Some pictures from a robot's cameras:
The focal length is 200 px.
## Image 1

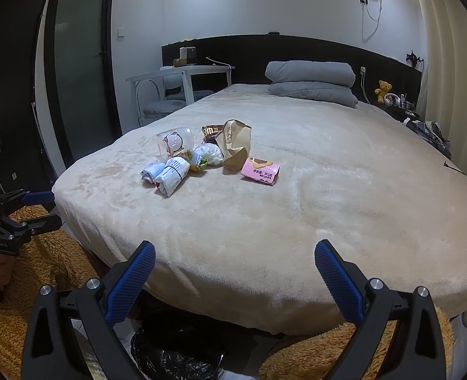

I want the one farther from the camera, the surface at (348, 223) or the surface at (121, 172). the surface at (121, 172)
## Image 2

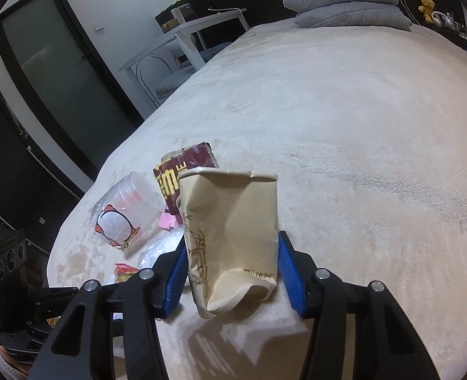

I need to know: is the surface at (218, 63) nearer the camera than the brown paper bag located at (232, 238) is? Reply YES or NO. NO
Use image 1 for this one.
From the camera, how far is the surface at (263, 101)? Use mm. roughly 1000 millimeters
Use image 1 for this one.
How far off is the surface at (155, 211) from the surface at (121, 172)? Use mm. roughly 169 millimeters
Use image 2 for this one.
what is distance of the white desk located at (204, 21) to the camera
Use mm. roughly 778 millimeters
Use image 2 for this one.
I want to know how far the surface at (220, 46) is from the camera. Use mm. roughly 1408 millimeters
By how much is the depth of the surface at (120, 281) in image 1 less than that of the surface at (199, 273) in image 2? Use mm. 23 millimeters
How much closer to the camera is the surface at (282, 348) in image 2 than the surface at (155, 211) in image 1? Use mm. 194 millimeters
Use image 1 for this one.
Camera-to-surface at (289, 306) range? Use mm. roughly 209 millimeters
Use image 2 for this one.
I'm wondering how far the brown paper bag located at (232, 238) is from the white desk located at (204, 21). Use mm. roughly 1184 millimeters
